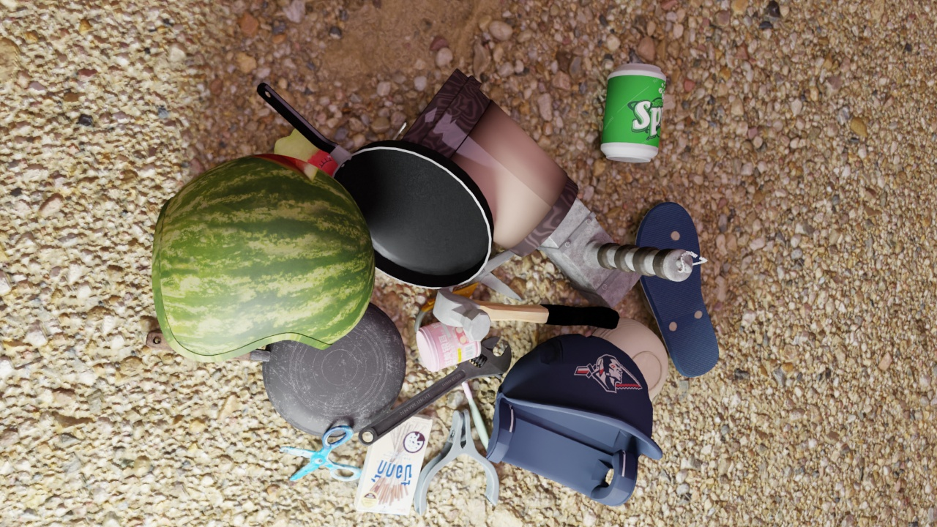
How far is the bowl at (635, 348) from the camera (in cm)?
109.3
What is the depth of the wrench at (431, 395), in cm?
97.7
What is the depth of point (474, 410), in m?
1.029
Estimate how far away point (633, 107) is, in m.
0.999
